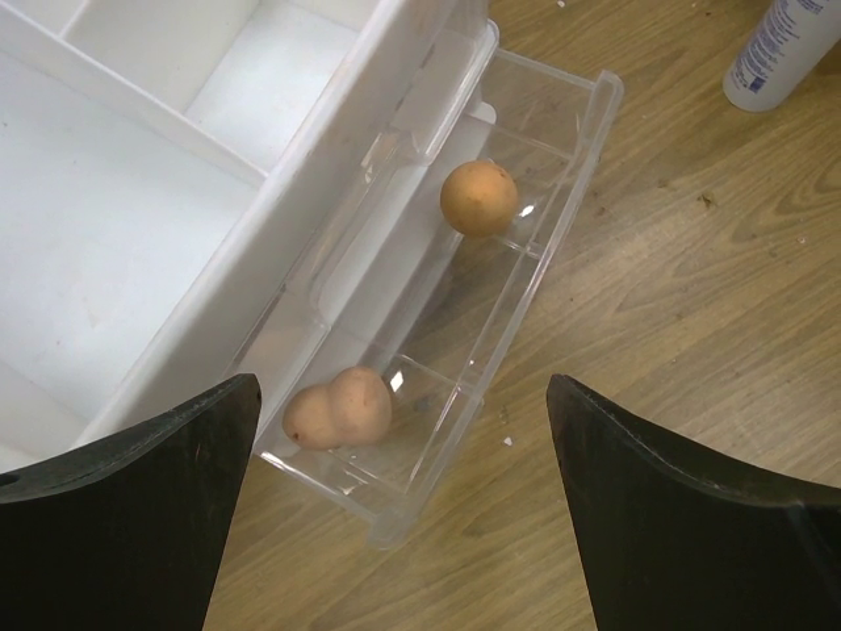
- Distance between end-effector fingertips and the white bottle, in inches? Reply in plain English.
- Roughly 12.5 inches.
